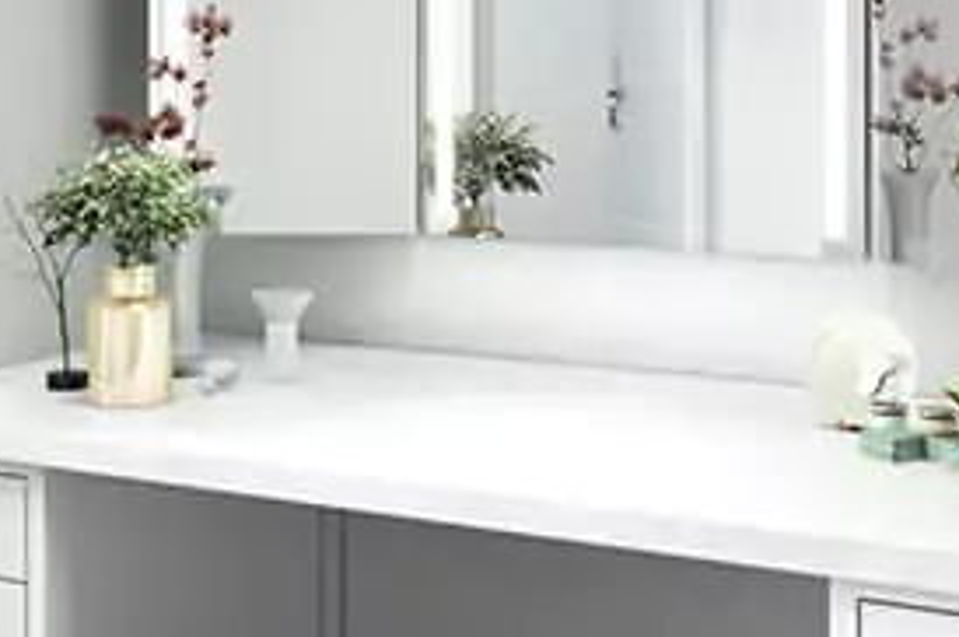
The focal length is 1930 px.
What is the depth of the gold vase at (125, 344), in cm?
240.2
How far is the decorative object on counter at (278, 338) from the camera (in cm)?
262.1
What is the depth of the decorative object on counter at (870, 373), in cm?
227.0
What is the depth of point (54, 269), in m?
2.746
